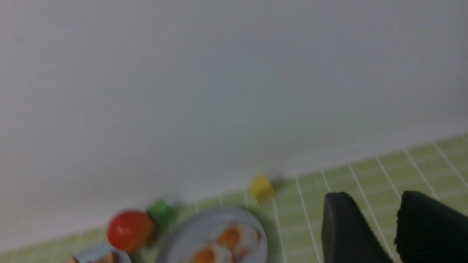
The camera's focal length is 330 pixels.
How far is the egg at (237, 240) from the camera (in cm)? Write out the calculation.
Physical size ≈ 5.0 cm
Edges: (230, 250), (250, 225)
Size in pixels = √((250 − 230)² + (250 − 225)²) = 32 px
Distance from the camera = focal length × physical size / size in pixels = 330 × 5.0 / 32 = 51.6 cm
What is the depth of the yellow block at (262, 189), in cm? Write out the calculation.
Physical size ≈ 4.2 cm
Edges: (255, 178), (268, 198)
Size in pixels = √((268 − 255)² + (198 − 178)²) = 24 px
Distance from the camera = focal length × physical size / size in pixels = 330 × 4.2 / 24 = 57.8 cm
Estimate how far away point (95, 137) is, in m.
0.537
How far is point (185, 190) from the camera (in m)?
0.649
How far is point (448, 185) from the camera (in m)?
0.505
